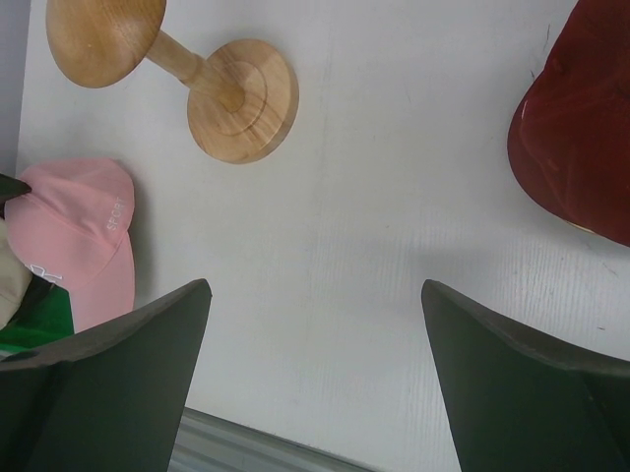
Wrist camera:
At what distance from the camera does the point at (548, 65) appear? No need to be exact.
22 centimeters
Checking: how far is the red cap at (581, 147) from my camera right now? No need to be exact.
19 centimeters
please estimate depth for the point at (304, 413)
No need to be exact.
45 centimeters
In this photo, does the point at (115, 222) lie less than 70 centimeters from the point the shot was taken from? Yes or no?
Yes
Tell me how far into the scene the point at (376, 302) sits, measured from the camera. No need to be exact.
42 centimeters
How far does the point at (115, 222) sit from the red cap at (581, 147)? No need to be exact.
50 centimeters
